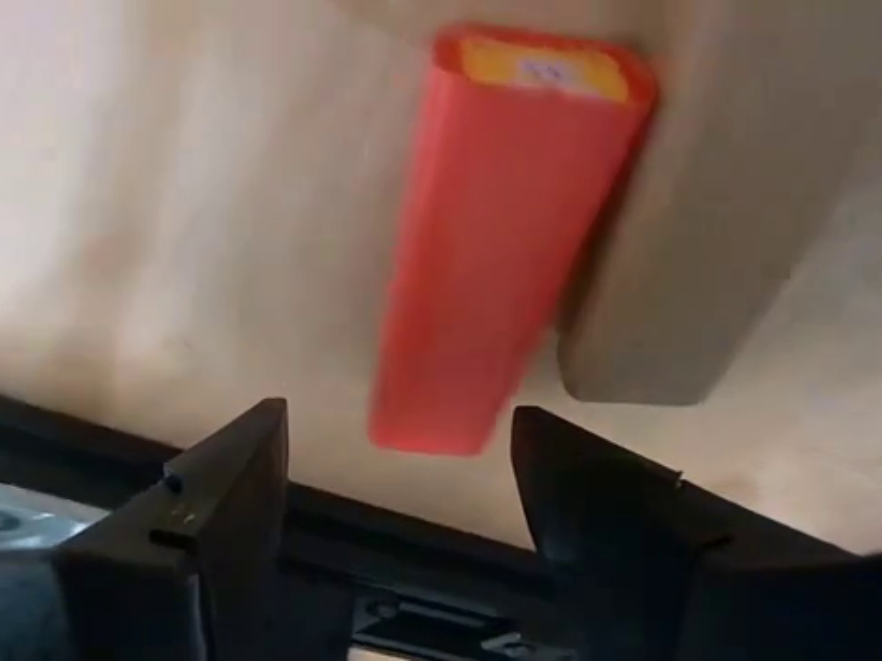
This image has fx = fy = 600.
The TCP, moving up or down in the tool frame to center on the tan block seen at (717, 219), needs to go 4.4 cm up.
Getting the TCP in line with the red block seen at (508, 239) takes 0.9 cm right and 4.1 cm up.
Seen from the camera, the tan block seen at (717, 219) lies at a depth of 7.4 cm.
